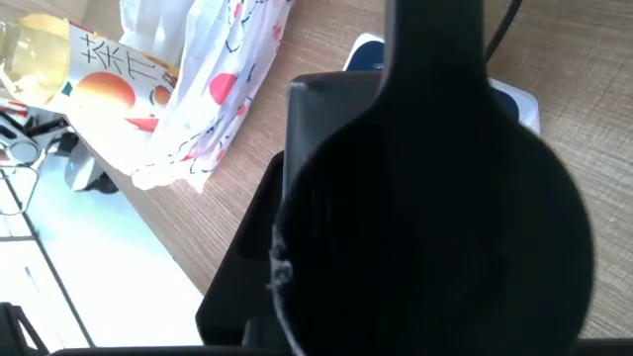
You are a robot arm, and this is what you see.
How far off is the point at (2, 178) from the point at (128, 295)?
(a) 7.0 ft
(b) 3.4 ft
a
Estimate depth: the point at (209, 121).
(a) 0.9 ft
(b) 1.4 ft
a
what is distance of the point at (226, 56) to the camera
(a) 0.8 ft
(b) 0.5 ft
a
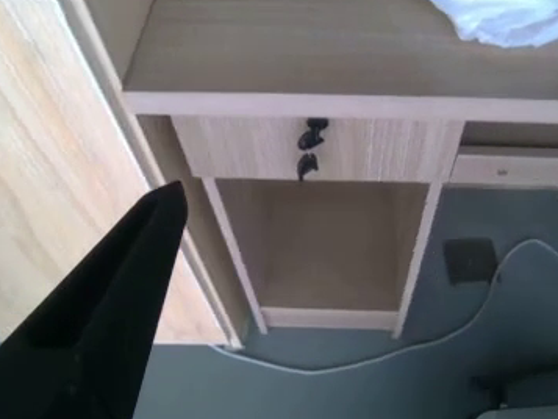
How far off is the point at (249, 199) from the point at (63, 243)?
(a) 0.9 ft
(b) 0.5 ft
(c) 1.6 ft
a
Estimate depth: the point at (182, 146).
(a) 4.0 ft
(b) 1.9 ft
b
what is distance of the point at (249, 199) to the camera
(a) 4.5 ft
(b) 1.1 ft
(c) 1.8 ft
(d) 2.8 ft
d
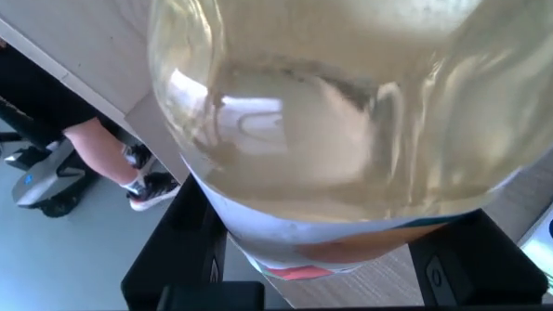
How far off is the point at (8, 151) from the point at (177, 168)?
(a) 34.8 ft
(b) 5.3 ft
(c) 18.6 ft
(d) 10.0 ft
b
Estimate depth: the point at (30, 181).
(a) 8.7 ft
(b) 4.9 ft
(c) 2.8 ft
b
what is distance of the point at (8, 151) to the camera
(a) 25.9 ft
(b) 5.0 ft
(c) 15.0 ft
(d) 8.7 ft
b
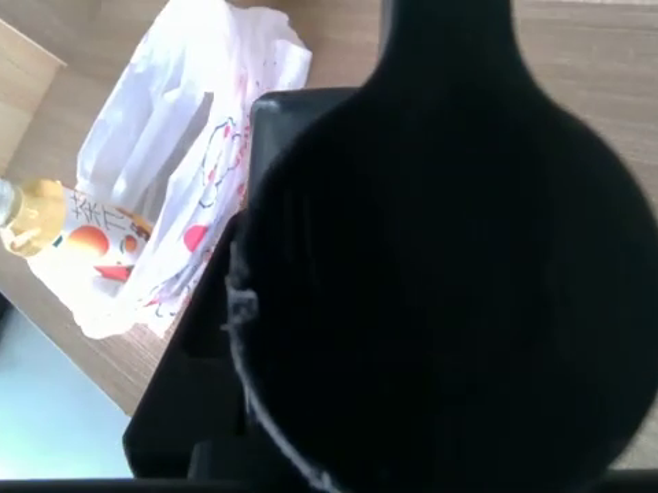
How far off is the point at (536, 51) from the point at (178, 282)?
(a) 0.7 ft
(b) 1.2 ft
b
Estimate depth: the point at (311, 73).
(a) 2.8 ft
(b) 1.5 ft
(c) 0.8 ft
b
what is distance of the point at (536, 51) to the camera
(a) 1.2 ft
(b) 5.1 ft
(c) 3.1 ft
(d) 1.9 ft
a
